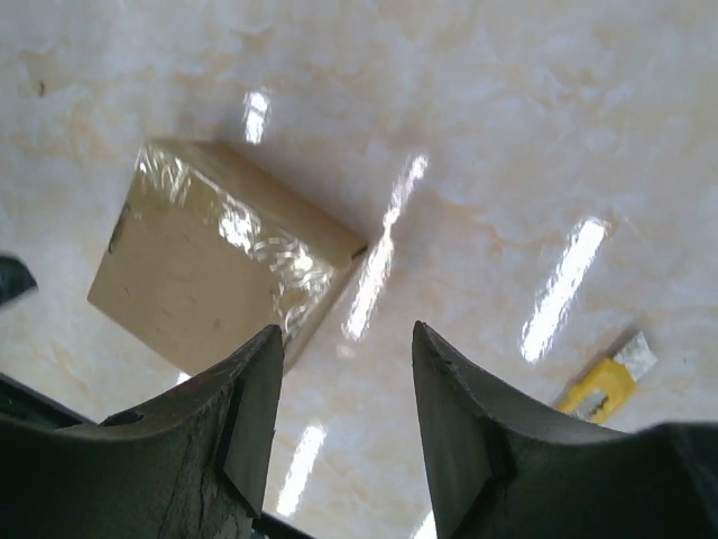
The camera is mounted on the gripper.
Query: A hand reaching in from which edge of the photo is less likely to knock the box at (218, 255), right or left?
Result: right
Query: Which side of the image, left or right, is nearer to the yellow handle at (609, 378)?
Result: right
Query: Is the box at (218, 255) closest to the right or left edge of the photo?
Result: left
